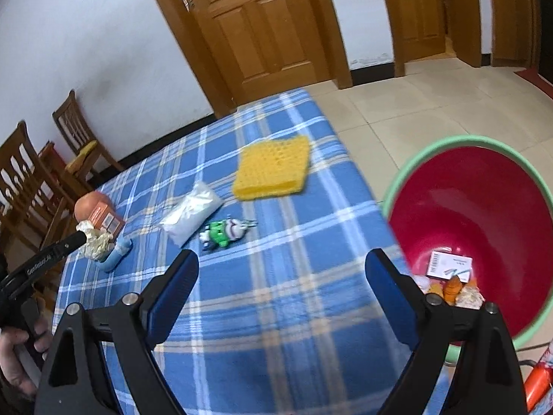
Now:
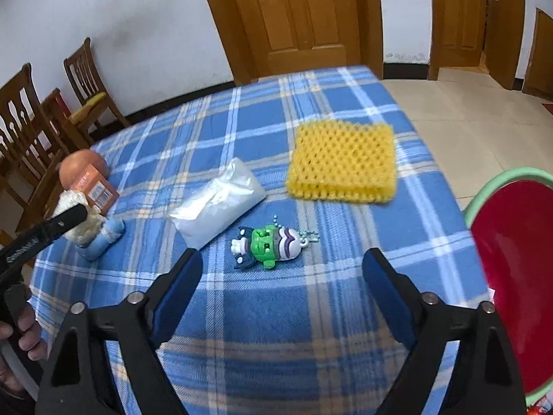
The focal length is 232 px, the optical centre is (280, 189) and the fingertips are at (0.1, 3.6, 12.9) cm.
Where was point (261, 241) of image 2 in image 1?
[216, 229]
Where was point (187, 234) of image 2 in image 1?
[172, 234]
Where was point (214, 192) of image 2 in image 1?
[186, 203]
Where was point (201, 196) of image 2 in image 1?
[178, 208]
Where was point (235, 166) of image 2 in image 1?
[198, 185]
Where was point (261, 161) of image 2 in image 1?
[221, 180]
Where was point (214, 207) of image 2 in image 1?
[187, 214]
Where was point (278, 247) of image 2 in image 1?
[226, 231]
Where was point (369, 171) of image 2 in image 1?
[286, 172]
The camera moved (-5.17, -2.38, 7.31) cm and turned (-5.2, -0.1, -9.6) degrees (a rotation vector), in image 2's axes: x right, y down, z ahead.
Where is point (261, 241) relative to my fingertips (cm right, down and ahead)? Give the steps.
In image 1: (216, 229)
Lens distortion: too large to triangulate
Depth ≈ 13.6 cm
Right of the camera = (x - centre x) · depth / focal length = (261 - 280) · 13.6 / 232 = -1.1 cm
Down from the camera = (y - centre y) · depth / focal length = (241 - 189) · 13.6 / 232 = 3.0 cm
Offset = (right, down, depth) - fingertips = (-1.1, 3.0, 13.6) - (0.1, 3.6, 12.9) = (-1.2, -0.6, 0.7) cm
Between the fingers? maybe
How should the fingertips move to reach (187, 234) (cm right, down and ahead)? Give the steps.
In image 1: (172, 234)
Lens distortion: small
Corrected for the turn = (172, 234) rotated by (5.2, 0.1, 9.6) degrees = (169, 194)
Shift in y = 194 - 234 = -40 px
Pixels from centre = 194 - 189 = 5 px
Depth = (focal length · move down - pixels from centre · move ahead) / shift = (232 · (-2.38) - 5 · 7.31) / (-40) = (-552.16 - 36.55) / (-40) = -588.71 / (-40) = 14.7 cm
Right of the camera ≈ -6.4 cm
Down from the camera ≈ 3.1 cm
Offset = (right, down, depth) - fingertips = (-6.4, 3.1, 14.7) - (0.1, 3.6, 12.9) = (-6.5, -0.5, 1.8) cm
Between the fingers? no
